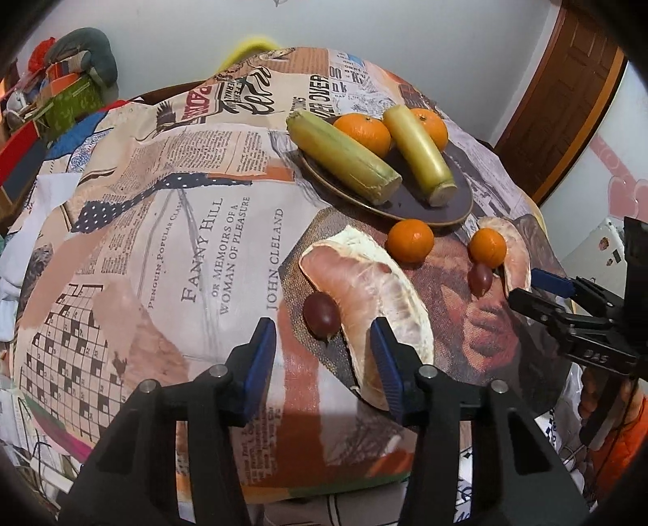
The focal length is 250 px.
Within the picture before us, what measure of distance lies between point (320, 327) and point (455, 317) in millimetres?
99

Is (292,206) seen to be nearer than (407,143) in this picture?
Yes

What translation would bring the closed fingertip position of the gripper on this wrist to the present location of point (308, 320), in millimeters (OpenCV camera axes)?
(-9, -3, 1)

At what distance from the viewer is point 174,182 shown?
17.4cm

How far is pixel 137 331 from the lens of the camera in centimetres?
11.4

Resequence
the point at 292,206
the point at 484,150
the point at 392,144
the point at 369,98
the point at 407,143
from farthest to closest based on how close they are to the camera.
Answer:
1. the point at 369,98
2. the point at 484,150
3. the point at 392,144
4. the point at 407,143
5. the point at 292,206

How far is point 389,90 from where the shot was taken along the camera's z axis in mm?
477

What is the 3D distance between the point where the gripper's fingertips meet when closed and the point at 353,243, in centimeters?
6.1

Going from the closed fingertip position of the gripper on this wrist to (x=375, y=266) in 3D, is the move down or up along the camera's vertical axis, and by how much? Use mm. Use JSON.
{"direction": "up", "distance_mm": 32}

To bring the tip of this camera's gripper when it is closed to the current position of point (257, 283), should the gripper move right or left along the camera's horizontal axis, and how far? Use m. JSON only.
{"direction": "left", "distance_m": 0.039}

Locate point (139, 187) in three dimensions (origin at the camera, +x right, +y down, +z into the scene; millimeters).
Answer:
(-186, -74, 191)

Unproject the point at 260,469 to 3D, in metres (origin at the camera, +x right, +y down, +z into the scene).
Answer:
(-0.033, 0.106, 0.090)

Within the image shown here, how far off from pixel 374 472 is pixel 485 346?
0.112 m

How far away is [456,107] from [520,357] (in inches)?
83.77

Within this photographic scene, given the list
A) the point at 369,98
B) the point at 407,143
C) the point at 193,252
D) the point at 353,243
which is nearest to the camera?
the point at 193,252

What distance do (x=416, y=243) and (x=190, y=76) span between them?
1.579m

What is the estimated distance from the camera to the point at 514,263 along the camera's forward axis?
185 millimetres

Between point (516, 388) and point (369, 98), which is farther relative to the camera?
point (369, 98)

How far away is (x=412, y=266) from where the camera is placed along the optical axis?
6.98 inches

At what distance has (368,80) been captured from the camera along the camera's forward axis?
50.1cm

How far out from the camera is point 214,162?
8.10 inches

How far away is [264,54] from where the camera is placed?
1.567ft

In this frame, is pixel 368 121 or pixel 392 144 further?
pixel 392 144

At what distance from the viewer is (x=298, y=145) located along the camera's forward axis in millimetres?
205

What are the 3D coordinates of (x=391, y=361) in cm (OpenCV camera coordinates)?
(2.5, 3.7, 8.5)

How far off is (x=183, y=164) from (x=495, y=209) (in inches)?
13.83

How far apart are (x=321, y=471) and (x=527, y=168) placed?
2.370 meters
